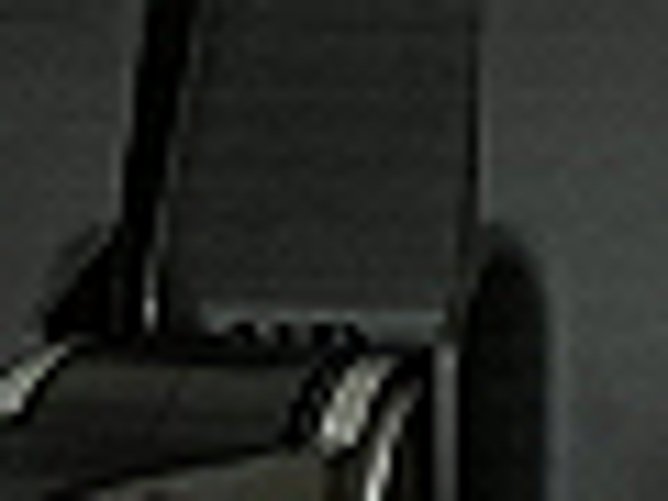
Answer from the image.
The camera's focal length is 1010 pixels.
> So how much further back is the spot at pixel (139, 172) than the spot at pixel (584, 194), then? Answer in inches. Number only.
5
> Does the spot at pixel (551, 372) sit beyond the 30 inches mark from the camera? Yes or no?
no
> Of the spot at pixel (551, 50) and the spot at pixel (205, 261), which lies nearer to the camera?
spot at pixel (551, 50)
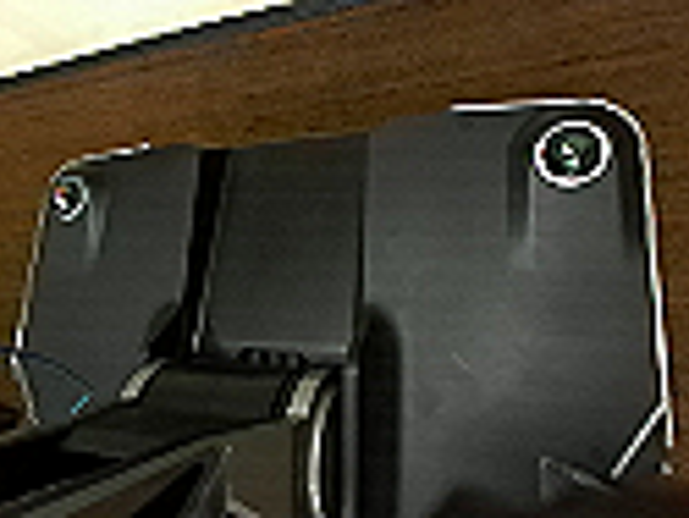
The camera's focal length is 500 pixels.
> So how much further back is the spot at pixel (416, 278) than the spot at pixel (190, 476), then? Answer in inches. Number only.
12
> Does the spot at pixel (228, 421) sit beyond the 20 inches mark from the camera? Yes or no?
no
> Of the spot at pixel (515, 382) and the spot at pixel (278, 256), which lies nearer to the camera?
spot at pixel (515, 382)
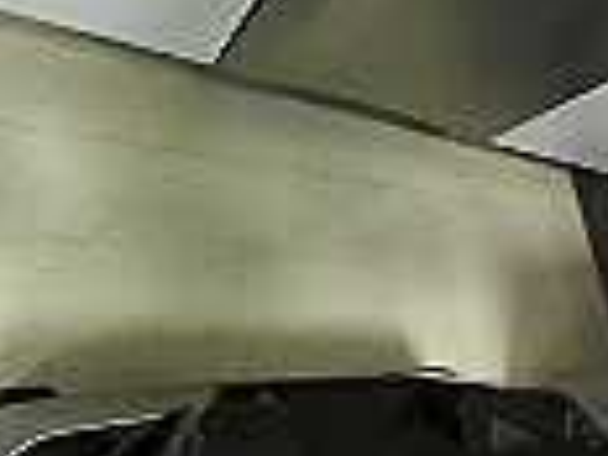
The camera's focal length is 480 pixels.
> Does the spot at pixel (542, 364) sit beyond the 100 inches mark from the camera? Yes or no?
no
> Of the spot at pixel (196, 91) and the spot at pixel (264, 400), which lies nearer to the camera?
spot at pixel (264, 400)
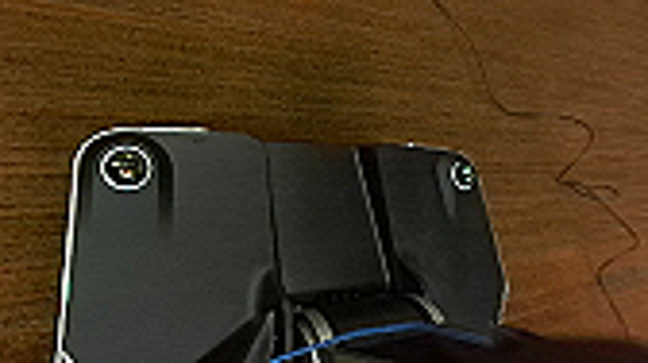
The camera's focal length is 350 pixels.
> Does the spot at pixel (106, 326) sit beyond the 19 inches mark from the camera? Yes or no?
no
> Of the spot at pixel (113, 264) and the spot at pixel (237, 117), which lies nearer to the camera?
spot at pixel (113, 264)
